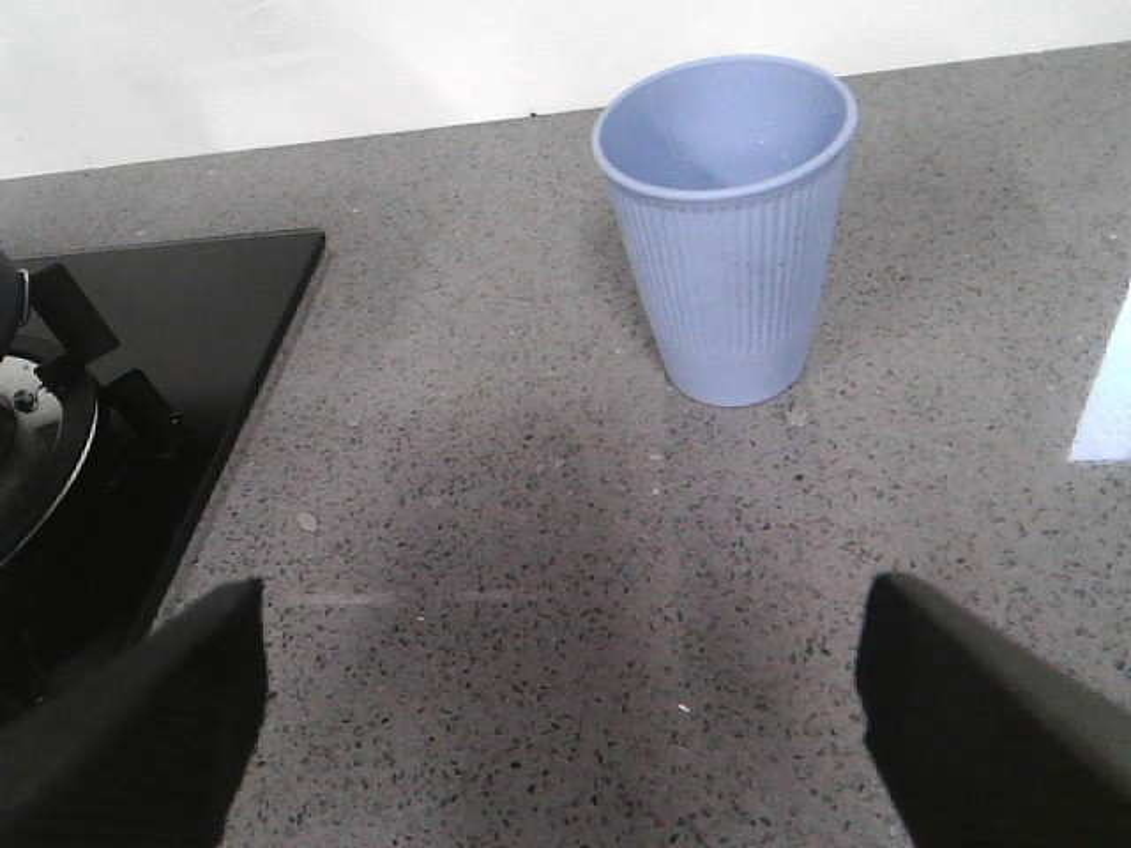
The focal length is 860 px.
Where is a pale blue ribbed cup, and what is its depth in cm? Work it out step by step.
Position in the image: (720, 154)
Edge pixels: (673, 381), (739, 58)
Apparent span = √((739 − 673)² + (381 − 58)²) = 330 px
Physical span ≈ 11.7 cm
Distance = focal length × physical span / apparent span = 860 × 11.7 / 330 = 30.5 cm
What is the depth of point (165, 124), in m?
0.545
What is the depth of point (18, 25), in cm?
50.2
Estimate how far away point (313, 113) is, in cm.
52.9
